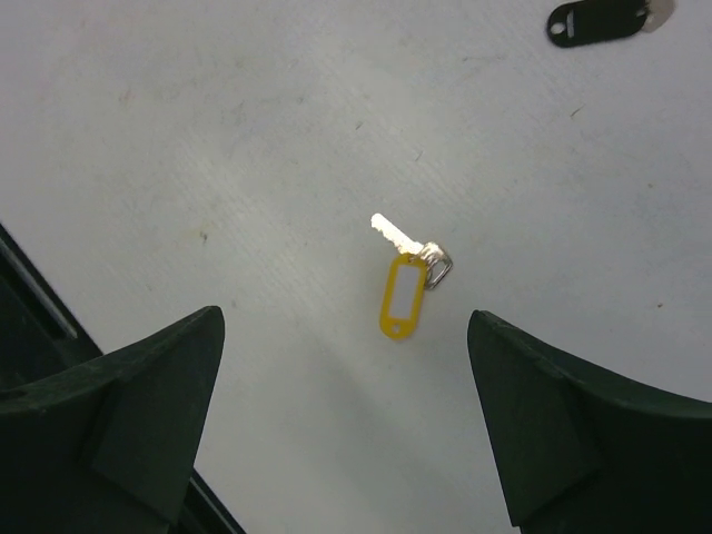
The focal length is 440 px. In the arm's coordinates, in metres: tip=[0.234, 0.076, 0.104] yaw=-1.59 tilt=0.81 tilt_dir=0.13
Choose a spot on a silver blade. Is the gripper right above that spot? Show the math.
Silver blade: pixel (404, 244)
Spot straight below the gripper: (376, 285)
Offset right in the picture ≈ 0.016 m
Offset up in the picture ≈ 0.024 m
Picture right, in the arm's axes = (cos(yaw), sin(yaw)) = (cos(-1.59), sin(-1.59)) = (-0.019, -1.000)
Picture up, in the arm's axes = (-sin(yaw), cos(yaw)) = (1.000, -0.019)
Move = offset right × picture right + offset up × picture up = 0.016 × (-0.019, -1.000) + 0.024 × (1.000, -0.019) = (0.024, -0.016) m
Target = tip + move = (0.234, 0.076) + (0.024, -0.016) = (0.258, 0.060) m
Length of the move = √(0.024² + (-0.016)²) = 0.029 m
Lined up (within 0.02 m)? 0.029 ≥ 0.02, so no
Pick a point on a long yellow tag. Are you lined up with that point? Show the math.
Long yellow tag: pixel (398, 310)
Spot straight below the gripper: (376, 285)
Offset right in the picture ≈ 0.013 m
Offset up in the picture ≈ -0.012 m
Picture right, in the arm's axes = (cos(yaw), sin(yaw)) = (cos(-1.59), sin(-1.59)) = (-0.019, -1.000)
Picture up, in the arm's axes = (-sin(yaw), cos(yaw)) = (1.000, -0.019)
Move = offset right × picture right + offset up × picture up = 0.013 × (-0.019, -1.000) + (-0.012) × (1.000, -0.019) = (-0.012, -0.013) m
Target = tip + move = (0.234, 0.076) + (-0.012, -0.013) = (0.222, 0.063) m
Length of the move = √((-0.012)² + (-0.013)²) = 0.018 m
Lined up (within 0.02 m)? 0.018 < 0.02, so yes
